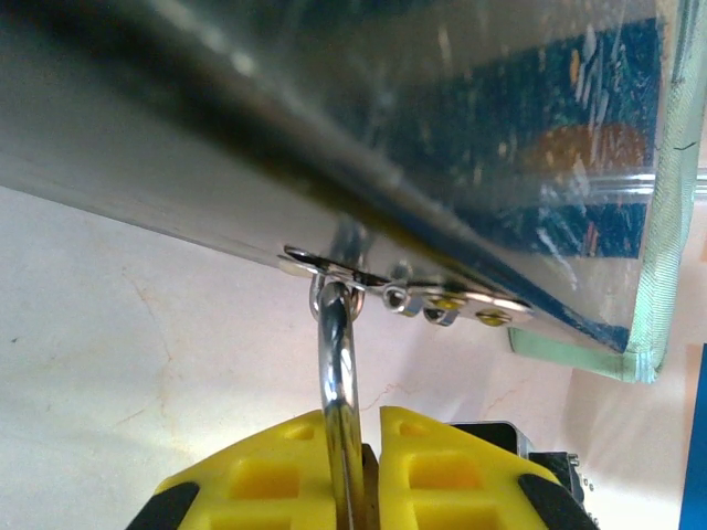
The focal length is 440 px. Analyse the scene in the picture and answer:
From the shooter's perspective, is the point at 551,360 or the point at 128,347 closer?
the point at 128,347

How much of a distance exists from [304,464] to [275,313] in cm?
6.9

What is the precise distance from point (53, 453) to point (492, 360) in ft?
0.851

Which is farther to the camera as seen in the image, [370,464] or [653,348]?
[653,348]

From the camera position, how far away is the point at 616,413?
1.825 ft

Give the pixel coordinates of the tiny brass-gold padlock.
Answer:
(338, 370)

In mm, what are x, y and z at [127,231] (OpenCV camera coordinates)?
(-50, -7, 95)

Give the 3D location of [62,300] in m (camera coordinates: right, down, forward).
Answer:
(-0.059, 0.007, 0.087)

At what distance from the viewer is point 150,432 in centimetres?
10.5

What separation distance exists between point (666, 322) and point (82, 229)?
33.2 centimetres

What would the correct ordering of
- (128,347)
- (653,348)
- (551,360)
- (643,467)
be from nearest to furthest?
1. (128,347)
2. (653,348)
3. (551,360)
4. (643,467)

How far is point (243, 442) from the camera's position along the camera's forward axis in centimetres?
7.4

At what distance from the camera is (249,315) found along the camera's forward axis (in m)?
0.125

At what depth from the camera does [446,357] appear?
0.235m

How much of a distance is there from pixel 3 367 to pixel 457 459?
0.084 m

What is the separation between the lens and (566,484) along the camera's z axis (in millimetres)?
170

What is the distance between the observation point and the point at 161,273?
10.2cm

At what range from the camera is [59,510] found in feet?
0.299
